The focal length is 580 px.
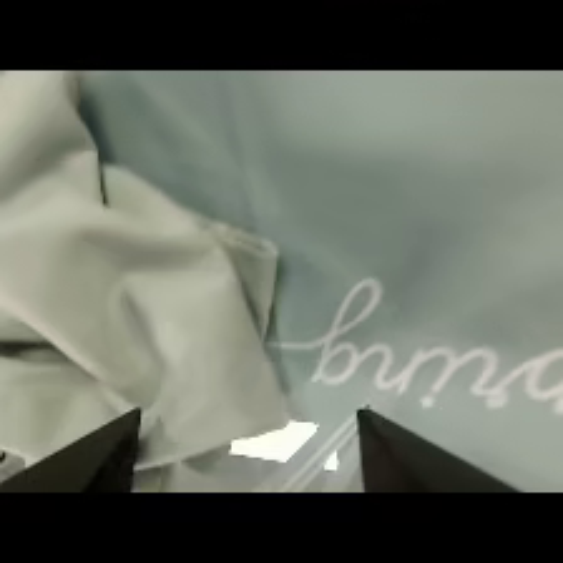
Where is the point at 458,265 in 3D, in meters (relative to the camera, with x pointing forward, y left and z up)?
(0.165, -0.061, 0.014)

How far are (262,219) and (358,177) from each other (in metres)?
0.04

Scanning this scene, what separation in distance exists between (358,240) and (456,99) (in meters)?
0.05

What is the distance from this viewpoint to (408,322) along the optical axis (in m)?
0.18

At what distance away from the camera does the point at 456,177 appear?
157 millimetres

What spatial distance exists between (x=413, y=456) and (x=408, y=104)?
0.313 ft

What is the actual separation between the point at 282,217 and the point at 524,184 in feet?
0.24

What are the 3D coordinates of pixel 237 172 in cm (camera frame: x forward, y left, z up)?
(19.8, 0.2, 4.8)

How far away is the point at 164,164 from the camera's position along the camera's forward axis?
0.21 meters

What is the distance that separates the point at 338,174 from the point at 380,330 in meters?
0.05

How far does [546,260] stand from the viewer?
152 millimetres

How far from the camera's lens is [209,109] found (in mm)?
195

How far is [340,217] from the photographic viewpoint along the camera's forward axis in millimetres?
181

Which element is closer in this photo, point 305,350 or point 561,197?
point 561,197

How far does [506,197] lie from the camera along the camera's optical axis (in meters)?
0.15

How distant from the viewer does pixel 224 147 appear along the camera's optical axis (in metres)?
0.20

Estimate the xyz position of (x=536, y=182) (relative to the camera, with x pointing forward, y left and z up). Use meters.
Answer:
(0.147, -0.074, 0.033)

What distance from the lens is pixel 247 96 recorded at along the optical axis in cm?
18.5

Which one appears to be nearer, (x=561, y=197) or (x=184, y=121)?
(x=561, y=197)

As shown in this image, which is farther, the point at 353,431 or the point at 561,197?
the point at 353,431
